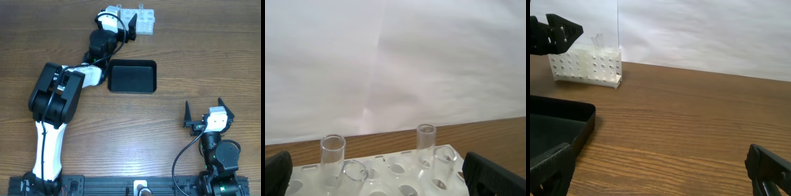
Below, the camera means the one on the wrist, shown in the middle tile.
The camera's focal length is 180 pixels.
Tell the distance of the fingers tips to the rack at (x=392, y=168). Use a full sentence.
The gap between the jaw tips and the rack at (x=392, y=168) is about 7.6 centimeters.
